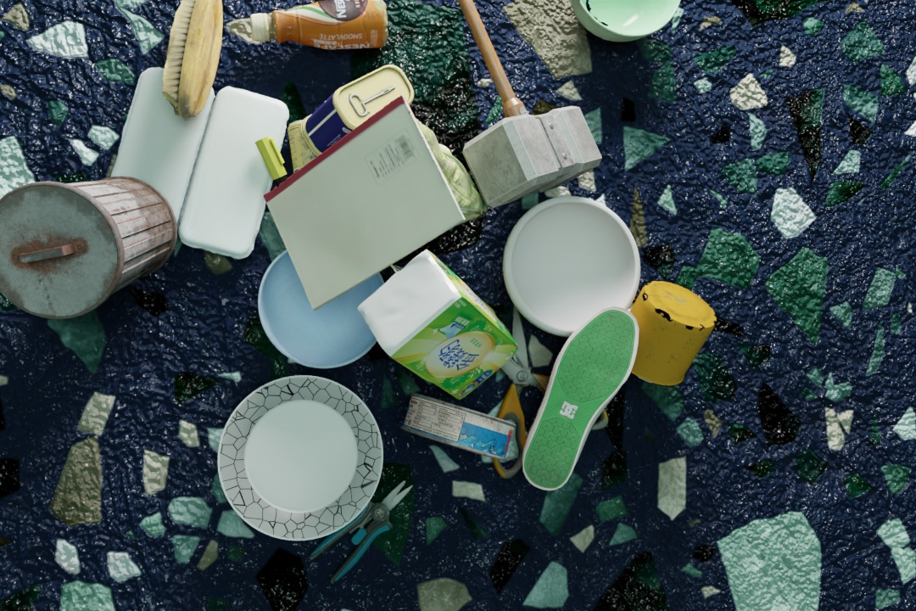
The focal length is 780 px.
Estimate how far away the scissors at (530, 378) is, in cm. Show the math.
Opposite edges: (512, 307), (512, 477)
Real size across the line of sight ~ 21.7 cm
Apparent size = 477 - 307 = 170 px
Distance from the camera = focal length * real size / apparent size = 780 * 21.7 / 170 = 99.6 cm
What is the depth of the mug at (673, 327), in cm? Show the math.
Opposite edges: (670, 282), (670, 386)
Real size across the line of sight ~ 13.1 cm
Apparent size = 386 - 282 = 104 px
Distance from the camera = focal length * real size / apparent size = 780 * 13.1 / 104 = 98.2 cm
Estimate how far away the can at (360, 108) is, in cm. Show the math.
Opposite edges: (306, 133), (407, 77)
Real size across the line of sight ~ 13.9 cm
Apparent size = sqrt((407 - 306)**2 + (133 - 77)**2) = 115 px
Distance from the camera = focal length * real size / apparent size = 780 * 13.9 / 115 = 94.3 cm
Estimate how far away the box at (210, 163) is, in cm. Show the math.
Opposite edges: (230, 85), (188, 246)
Real size across the line of sight ~ 20.2 cm
Apparent size = sqrt((230 - 188)**2 + (246 - 85)**2) = 166 px
Distance from the camera = focal length * real size / apparent size = 780 * 20.2 / 166 = 94.9 cm
